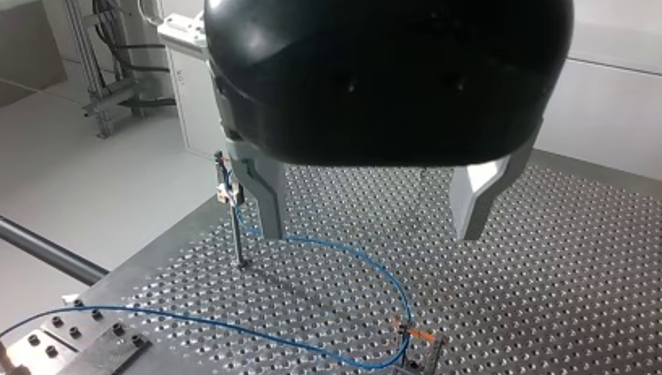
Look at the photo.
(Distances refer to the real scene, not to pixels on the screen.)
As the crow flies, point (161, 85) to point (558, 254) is 2.199 m.
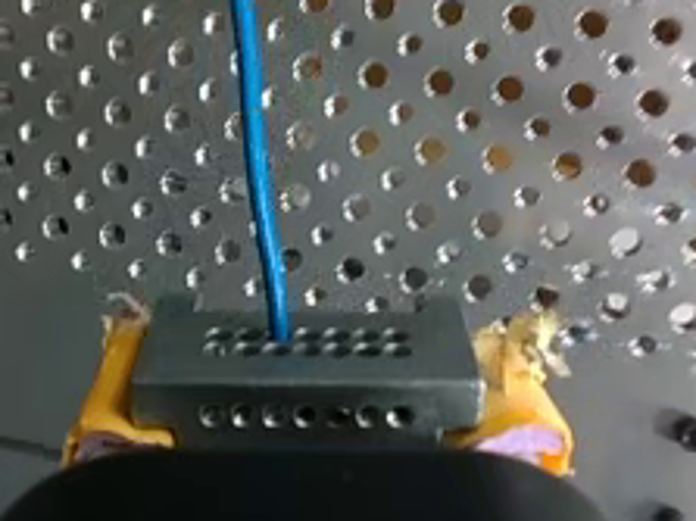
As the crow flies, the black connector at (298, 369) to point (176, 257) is 0.196 m.
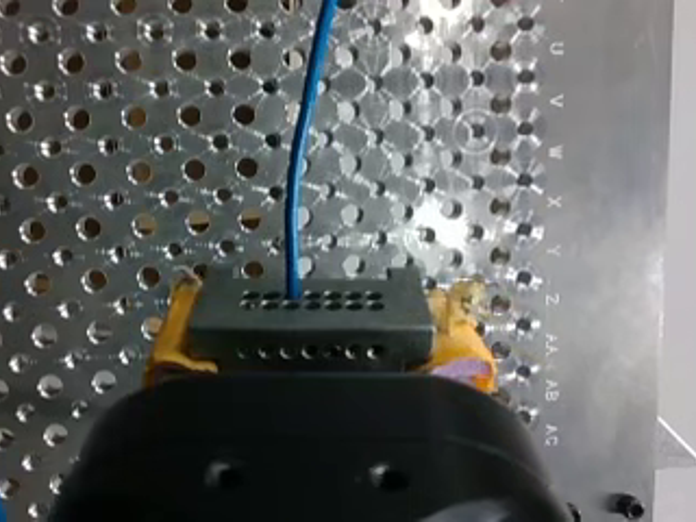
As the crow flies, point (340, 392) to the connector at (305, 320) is 0.030 m.
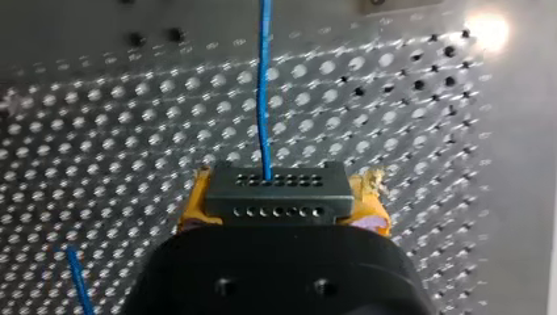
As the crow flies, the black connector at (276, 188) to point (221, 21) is 0.195 m.
